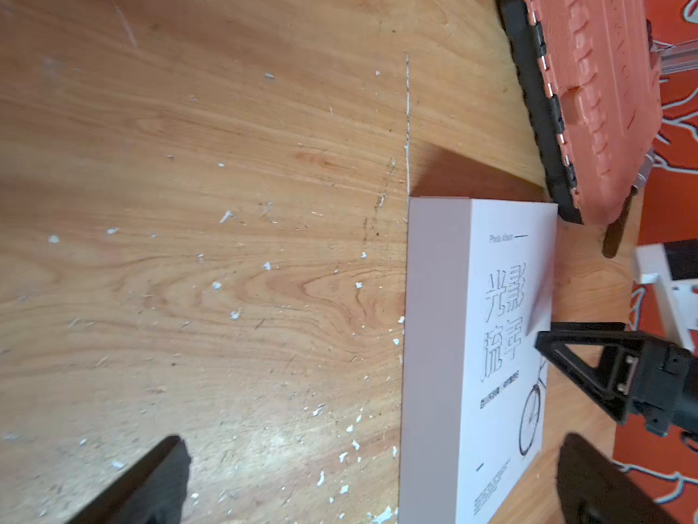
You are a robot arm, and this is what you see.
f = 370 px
**Check if the point at column 393, row 205 is closer to camera than the point at column 157, row 64. Write 1 for yes and 0 for no.**
0

**Quick one: depth of the point at column 5, row 425?**
Seen from the camera, the point at column 5, row 425 lies at a depth of 5.7 in.

**The point at column 562, row 85 or the point at column 560, row 239, farther from camera?**
When the point at column 562, row 85 and the point at column 560, row 239 are compared by camera distance, the farther is the point at column 560, row 239.

**Estimate the camera's range to the point at column 60, row 477.**
The point at column 60, row 477 appears at a camera distance of 6.2 in.

**Please report the distance between the lens and the point at column 438, row 11.**
In camera coordinates, the point at column 438, row 11 has a depth of 9.9 in.

**Could you tell me how far apart the point at column 562, row 85 and the point at column 438, row 11 really are?**
Measured point to point, the point at column 562, row 85 and the point at column 438, row 11 are 4.9 in apart.

